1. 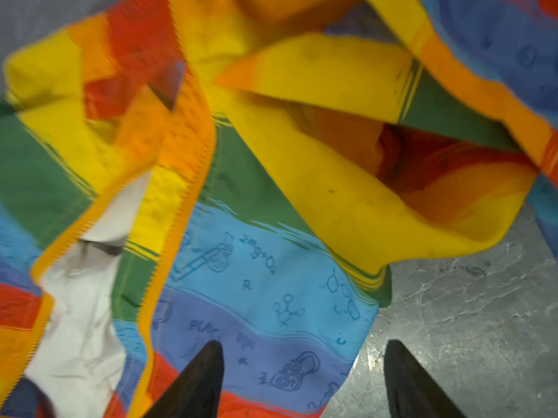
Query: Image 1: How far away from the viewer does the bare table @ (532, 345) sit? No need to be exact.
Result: About 14 cm.
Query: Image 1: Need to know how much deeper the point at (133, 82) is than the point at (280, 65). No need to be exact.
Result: About 6 cm.
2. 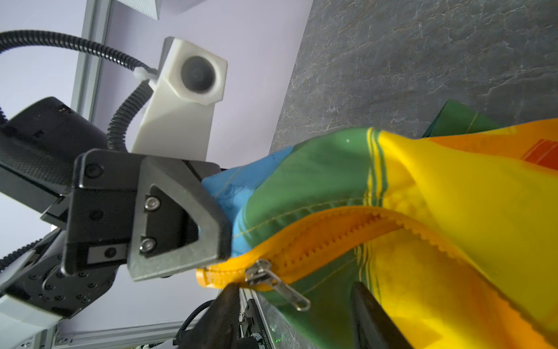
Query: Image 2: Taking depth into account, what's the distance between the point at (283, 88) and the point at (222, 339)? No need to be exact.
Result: About 57 cm.
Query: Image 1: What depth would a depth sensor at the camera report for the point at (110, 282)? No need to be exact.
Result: About 19 cm.
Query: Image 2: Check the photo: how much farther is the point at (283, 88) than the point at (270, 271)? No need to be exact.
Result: About 49 cm.
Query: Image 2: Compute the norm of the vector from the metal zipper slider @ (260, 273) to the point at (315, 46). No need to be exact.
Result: About 47 cm.
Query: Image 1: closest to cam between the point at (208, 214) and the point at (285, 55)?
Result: The point at (285, 55).
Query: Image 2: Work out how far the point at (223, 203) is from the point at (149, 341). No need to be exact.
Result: About 75 cm.
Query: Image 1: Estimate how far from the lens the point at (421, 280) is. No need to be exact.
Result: About 16 cm.
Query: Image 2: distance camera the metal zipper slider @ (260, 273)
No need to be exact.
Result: About 9 cm.
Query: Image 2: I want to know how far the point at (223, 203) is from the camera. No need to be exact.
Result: About 10 cm.
